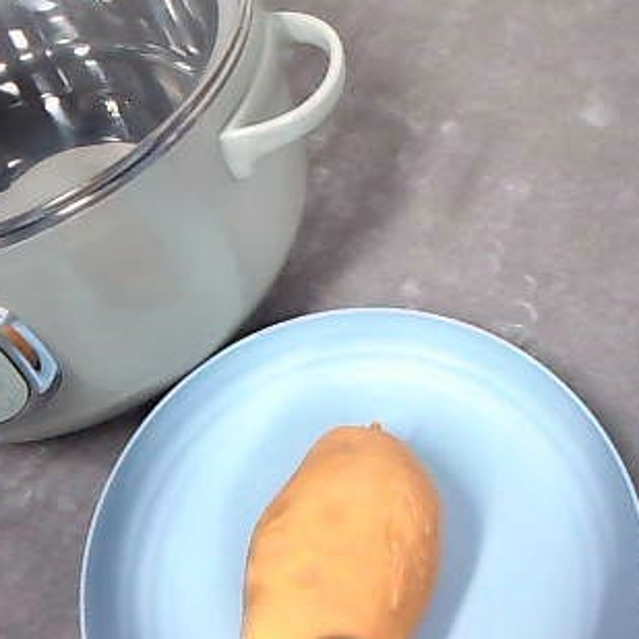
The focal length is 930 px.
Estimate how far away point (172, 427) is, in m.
0.38
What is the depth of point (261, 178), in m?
0.37
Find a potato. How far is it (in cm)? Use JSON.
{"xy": [344, 544], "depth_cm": 29.7}
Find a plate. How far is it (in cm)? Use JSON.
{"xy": [538, 619], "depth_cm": 32.5}
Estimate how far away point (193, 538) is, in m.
0.36
